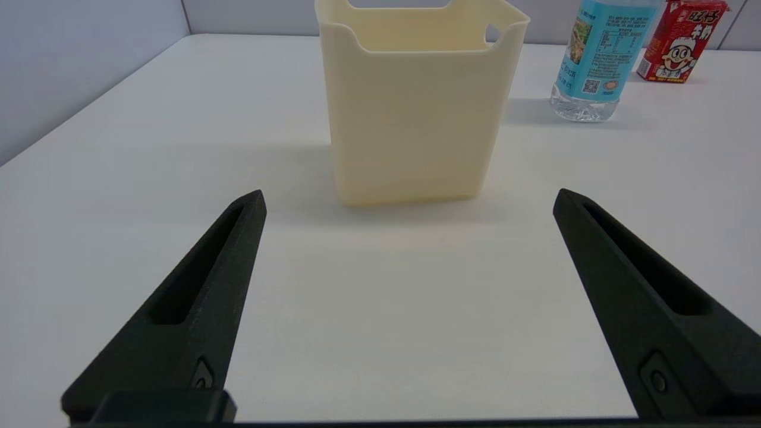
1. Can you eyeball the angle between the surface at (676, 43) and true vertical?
Roughly 3 degrees.
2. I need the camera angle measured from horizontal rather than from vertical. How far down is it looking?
Roughly 40 degrees.
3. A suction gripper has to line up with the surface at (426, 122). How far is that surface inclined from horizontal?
Roughly 86 degrees.
